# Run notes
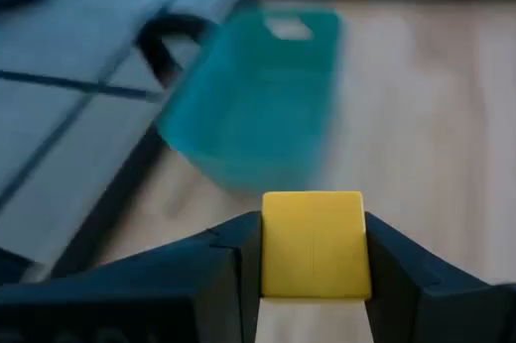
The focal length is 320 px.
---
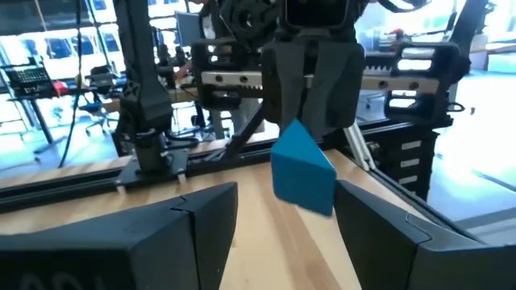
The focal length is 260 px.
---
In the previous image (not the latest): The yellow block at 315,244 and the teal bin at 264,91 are 22.0 cm apart.
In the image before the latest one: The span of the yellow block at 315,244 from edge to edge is 2.8 cm.
